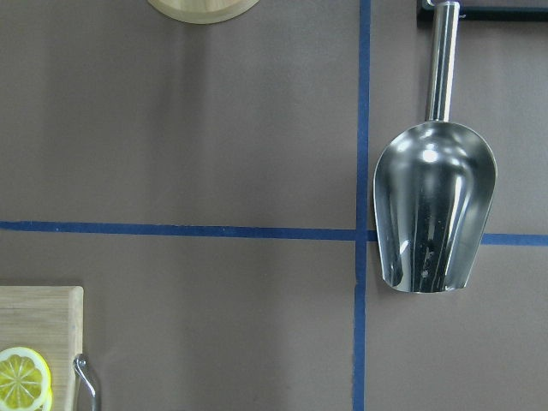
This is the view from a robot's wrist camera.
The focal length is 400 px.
1. For my depth test, please say which of the metal scoop at x=432, y=206 and pixel x=74, y=236 is the farther object.
(a) pixel x=74, y=236
(b) the metal scoop at x=432, y=206
a
2. Less than 200 mm from the camera: is that where pixel x=104, y=338 is?
(a) Yes
(b) No
b
3. What's the camera's distance to pixel x=229, y=256?
(a) 369 mm
(b) 147 mm
(c) 585 mm
(d) 233 mm
a
4. The metal scoop at x=432, y=206 is how far from pixel x=104, y=338?
(a) 30 mm
(b) 66 mm
(c) 319 mm
(d) 145 mm
c
5. Quick one: depth of pixel x=281, y=387?
(a) 359 mm
(b) 187 mm
a
6. how far is it pixel x=95, y=211 to pixel x=229, y=256
(a) 14 mm
(b) 137 mm
(c) 65 mm
(d) 30 mm
b
